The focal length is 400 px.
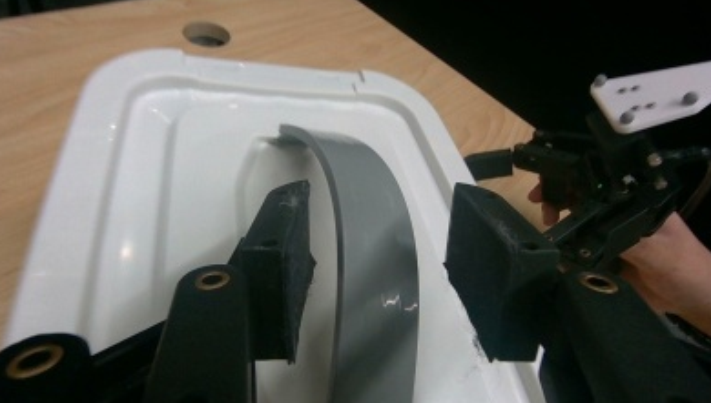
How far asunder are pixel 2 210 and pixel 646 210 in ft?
1.342

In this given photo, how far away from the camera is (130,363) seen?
0.206 ft

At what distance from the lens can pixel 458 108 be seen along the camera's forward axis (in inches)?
18.69

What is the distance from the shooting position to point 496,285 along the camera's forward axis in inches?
3.18

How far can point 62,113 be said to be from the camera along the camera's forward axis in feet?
1.019

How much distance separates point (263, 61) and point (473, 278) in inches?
15.64

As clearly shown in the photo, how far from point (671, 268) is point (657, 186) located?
0.092 meters

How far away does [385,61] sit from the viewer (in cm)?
49.5

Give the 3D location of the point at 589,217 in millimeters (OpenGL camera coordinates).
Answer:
(146, -10, -249)

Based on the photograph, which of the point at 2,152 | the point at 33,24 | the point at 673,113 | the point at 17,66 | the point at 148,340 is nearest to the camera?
the point at 148,340

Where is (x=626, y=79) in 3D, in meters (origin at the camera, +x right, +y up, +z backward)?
(0.165, 0.074, -0.244)

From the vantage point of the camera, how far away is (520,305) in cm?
7.8

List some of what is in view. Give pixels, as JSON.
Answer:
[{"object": "lid", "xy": [141, 194]}]

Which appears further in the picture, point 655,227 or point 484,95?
point 484,95

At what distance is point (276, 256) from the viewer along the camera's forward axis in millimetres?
73

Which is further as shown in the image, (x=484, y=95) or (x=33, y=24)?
(x=484, y=95)

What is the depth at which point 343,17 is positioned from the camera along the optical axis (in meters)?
0.536

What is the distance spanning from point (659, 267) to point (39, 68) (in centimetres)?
52.7
